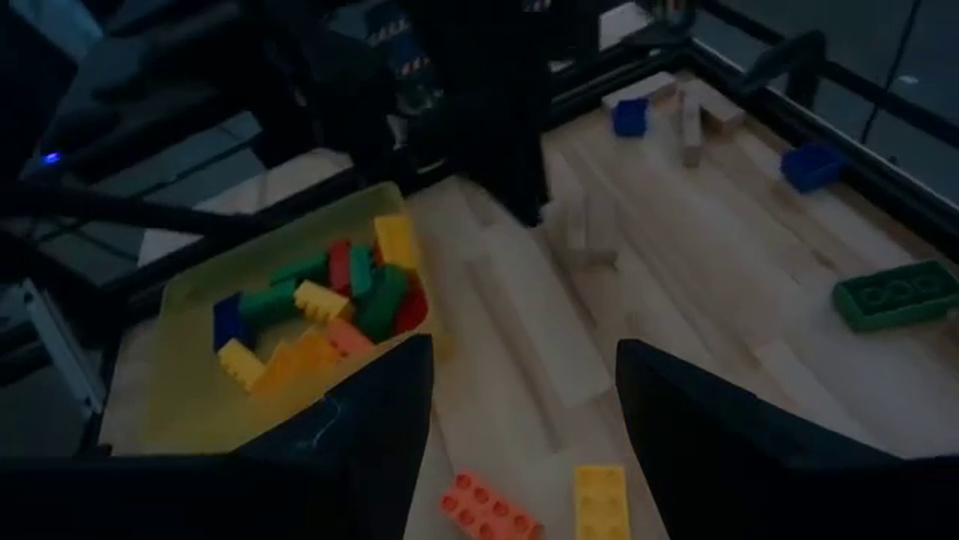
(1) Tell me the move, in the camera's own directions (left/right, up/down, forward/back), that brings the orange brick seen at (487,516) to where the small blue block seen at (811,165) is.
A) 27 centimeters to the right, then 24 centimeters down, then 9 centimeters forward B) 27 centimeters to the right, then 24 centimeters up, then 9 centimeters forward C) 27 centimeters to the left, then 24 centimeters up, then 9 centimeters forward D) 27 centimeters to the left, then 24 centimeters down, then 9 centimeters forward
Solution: B) 27 centimeters to the right, then 24 centimeters up, then 9 centimeters forward
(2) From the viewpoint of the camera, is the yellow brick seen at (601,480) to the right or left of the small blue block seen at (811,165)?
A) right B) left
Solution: B) left
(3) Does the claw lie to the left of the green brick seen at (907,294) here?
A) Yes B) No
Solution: A) Yes
